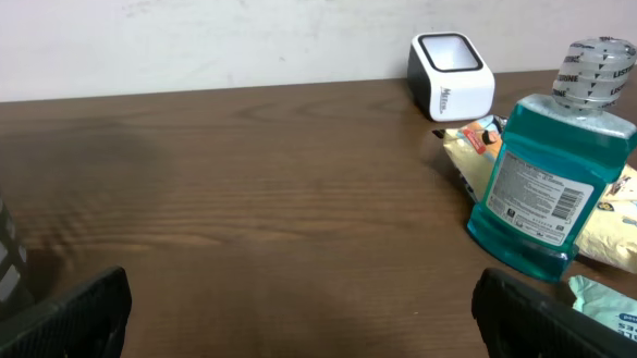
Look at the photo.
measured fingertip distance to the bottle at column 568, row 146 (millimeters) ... 218
